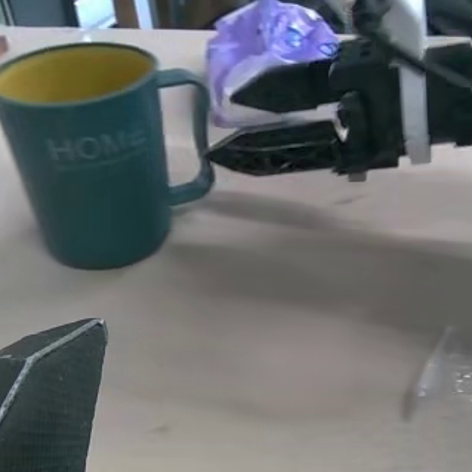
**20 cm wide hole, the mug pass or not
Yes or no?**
Yes.

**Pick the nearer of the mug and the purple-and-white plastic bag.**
The mug.

